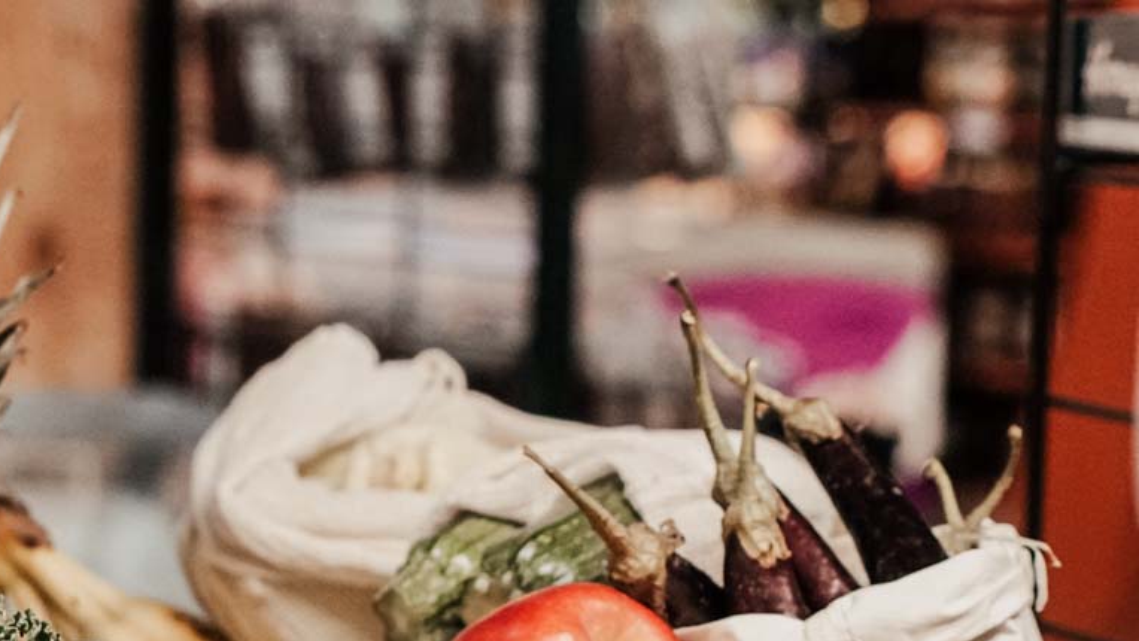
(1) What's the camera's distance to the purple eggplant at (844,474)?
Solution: Approximately 1.35 m
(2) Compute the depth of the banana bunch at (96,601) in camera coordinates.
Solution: Approximately 1.58 m
